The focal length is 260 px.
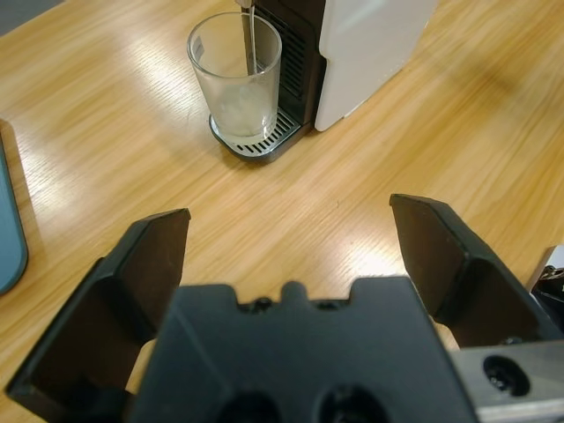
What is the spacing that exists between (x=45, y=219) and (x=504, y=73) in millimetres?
599

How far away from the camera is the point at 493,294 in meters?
0.070

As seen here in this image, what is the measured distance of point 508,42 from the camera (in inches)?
15.22

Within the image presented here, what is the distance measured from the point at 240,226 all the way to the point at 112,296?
0.195 metres

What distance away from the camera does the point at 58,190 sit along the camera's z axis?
26.8 centimetres

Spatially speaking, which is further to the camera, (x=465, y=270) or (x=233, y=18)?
(x=233, y=18)

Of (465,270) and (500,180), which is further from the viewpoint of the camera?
(500,180)

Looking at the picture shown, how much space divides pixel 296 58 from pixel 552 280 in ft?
1.018

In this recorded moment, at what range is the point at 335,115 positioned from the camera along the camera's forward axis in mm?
295

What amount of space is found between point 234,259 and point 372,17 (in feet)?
0.772

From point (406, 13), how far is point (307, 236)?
0.753ft

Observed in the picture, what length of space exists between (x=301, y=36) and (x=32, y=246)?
31.0 cm

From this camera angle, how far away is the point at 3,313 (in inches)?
8.96

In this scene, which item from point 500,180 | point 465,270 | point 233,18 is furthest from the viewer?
point 500,180

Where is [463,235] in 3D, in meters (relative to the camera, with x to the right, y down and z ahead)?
(0.053, 0.002, 0.080)

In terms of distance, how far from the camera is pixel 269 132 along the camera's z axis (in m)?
0.266

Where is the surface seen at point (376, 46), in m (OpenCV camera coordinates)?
(0.083, -0.171, 0.244)

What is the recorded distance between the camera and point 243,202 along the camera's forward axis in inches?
10.90

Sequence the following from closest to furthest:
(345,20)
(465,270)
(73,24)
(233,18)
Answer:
(465,270)
(345,20)
(233,18)
(73,24)

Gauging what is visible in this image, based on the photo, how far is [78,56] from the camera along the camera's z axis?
1.073ft

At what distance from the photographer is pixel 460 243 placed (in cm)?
7.7

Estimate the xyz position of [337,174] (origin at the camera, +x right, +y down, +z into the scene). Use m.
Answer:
(0.057, -0.060, 0.295)

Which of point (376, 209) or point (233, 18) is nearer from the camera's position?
point (233, 18)
